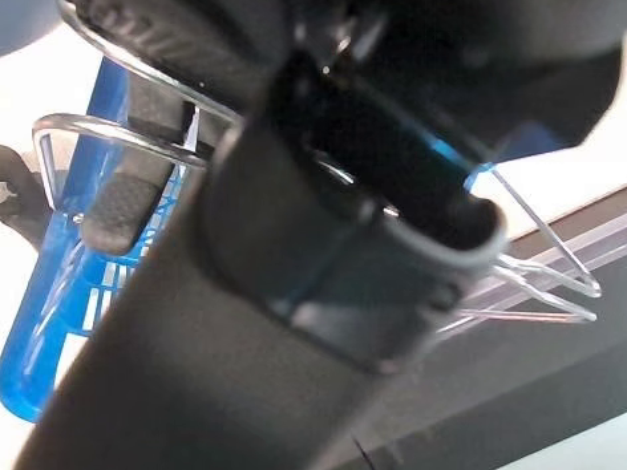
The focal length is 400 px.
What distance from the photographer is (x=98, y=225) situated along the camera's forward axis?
11.4 centimetres

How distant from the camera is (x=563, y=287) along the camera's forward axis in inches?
20.56

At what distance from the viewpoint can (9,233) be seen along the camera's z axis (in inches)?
22.10

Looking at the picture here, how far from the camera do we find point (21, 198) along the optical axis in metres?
0.526

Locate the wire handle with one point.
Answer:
(97,130)

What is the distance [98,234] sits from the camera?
0.374ft

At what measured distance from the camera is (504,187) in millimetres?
598

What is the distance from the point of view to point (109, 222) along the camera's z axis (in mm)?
114
